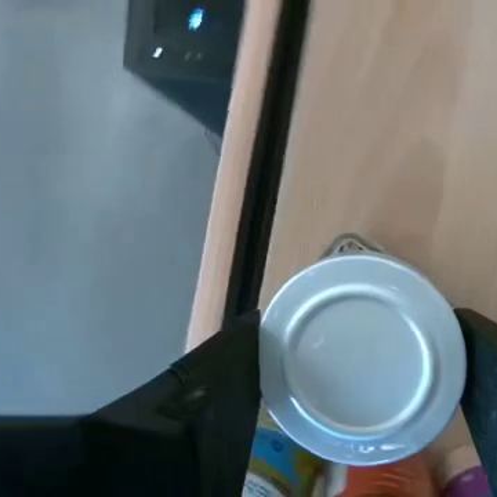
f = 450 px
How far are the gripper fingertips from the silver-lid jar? 0.020 m
